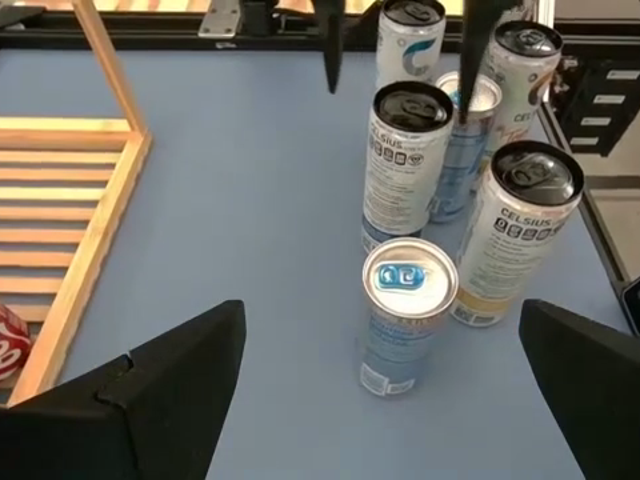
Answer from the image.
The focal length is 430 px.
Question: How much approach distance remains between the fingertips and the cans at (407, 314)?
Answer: 10.1 centimetres

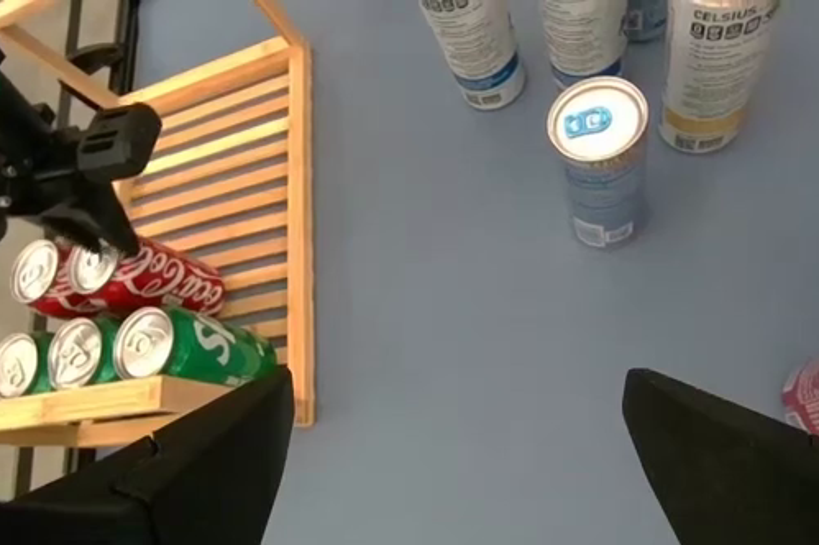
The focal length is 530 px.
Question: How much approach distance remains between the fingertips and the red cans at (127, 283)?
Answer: 28.3 centimetres

